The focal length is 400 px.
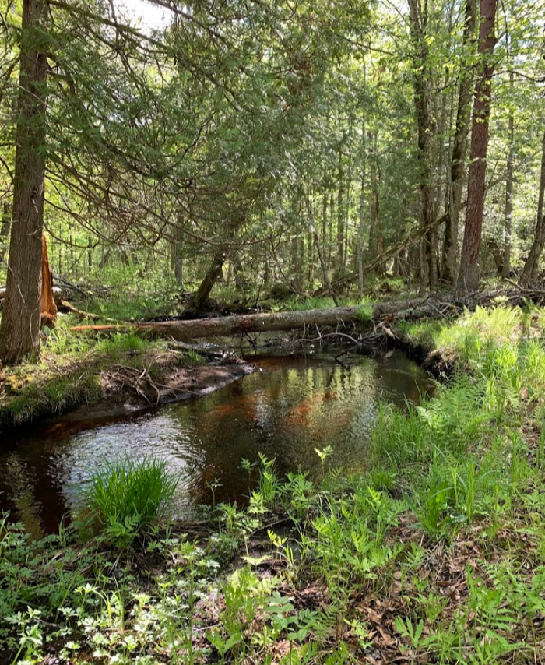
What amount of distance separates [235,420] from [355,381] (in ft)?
10.2

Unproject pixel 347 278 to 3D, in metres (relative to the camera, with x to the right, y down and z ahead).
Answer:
(3.14, -2.26, 16.78)

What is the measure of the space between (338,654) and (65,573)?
75.4 inches

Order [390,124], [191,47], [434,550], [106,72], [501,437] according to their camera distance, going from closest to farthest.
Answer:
1. [434,550]
2. [501,437]
3. [106,72]
4. [191,47]
5. [390,124]

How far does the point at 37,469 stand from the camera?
16.8 feet

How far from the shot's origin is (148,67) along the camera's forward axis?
662cm

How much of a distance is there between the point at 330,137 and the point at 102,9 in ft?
13.5

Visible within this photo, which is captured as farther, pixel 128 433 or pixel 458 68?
pixel 458 68

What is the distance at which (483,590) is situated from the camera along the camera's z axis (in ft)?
6.92

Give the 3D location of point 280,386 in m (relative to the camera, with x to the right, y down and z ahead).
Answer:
(0.18, 1.18, 8.73)

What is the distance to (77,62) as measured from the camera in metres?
4.85

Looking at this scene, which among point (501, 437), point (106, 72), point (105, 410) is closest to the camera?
point (501, 437)

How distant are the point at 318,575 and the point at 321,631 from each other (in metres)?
0.58

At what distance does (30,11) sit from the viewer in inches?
218

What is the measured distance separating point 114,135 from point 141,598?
5275 millimetres

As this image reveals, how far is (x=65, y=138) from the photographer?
187 inches

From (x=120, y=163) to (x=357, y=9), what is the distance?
4.79 m

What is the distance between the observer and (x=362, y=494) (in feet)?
11.1

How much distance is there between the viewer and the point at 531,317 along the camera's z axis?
7883 millimetres

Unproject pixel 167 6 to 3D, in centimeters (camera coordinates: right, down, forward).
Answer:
(-147, -457, 562)

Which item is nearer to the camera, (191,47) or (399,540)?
(399,540)

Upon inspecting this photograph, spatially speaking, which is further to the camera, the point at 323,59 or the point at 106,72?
the point at 323,59

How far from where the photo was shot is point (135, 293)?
1655cm
